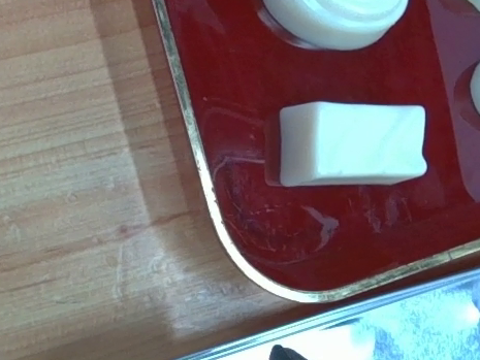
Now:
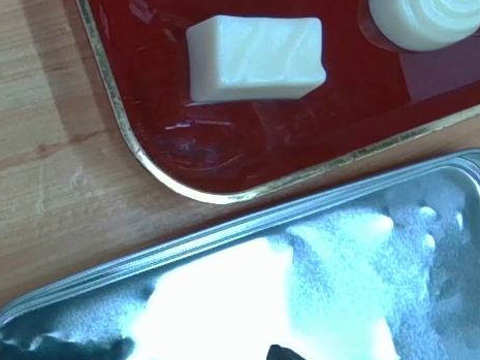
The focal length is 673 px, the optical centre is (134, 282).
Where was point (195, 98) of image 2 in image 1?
[284, 182]
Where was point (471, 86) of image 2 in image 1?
out of view
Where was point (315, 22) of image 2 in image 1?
[418, 110]
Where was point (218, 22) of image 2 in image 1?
[318, 108]
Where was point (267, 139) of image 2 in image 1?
[356, 226]
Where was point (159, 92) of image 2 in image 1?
[246, 174]
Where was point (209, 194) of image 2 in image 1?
[289, 289]
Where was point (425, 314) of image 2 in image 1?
out of view
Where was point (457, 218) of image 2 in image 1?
out of view
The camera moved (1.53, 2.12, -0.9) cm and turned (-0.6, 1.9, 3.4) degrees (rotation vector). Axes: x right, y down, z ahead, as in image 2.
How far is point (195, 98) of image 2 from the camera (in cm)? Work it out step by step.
Match in image 1: (284, 182)
Lens distortion: small
Corrected for the turn = (284, 182) rotated by (0.6, -1.9, -3.4) degrees = (255, 167)
Shift in y = 167 - 98 = 69 px
Pixels from centre = 167 - 282 = -115 px
Depth = (focal length * move down - pixels from centre * move ahead) / shift = (673 * 2.12 - (-115) * (-0.9)) / 69 = (1426.76 - 103.5) / 69 = 1323.26 / 69 = 19.2 cm
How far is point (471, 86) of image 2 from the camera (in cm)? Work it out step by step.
Match in image 1: out of view, so can't triangulate
Depth ~ 21.9 cm
